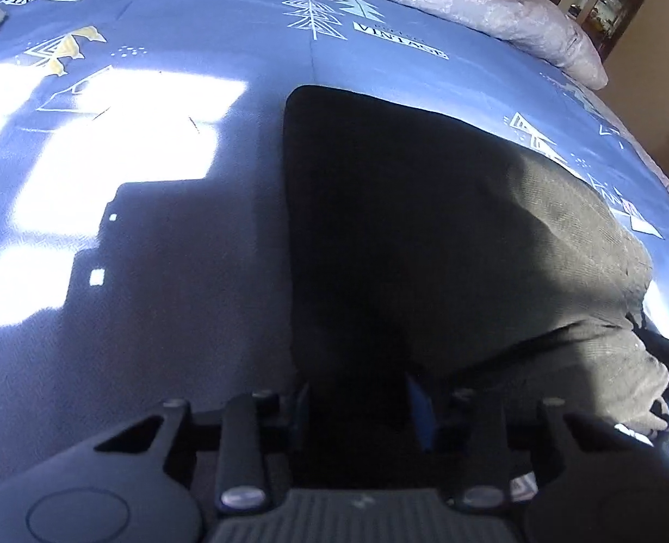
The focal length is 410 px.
- Could you estimate how far pixel column 379, row 207 is from the camera?
- About 18 centimeters.
- What's the range from the camera to pixel column 429, row 428?
- About 10 centimeters.
- What's the camera depth reading for the blue patterned bedsheet at column 162, row 300?
- About 18 centimeters.
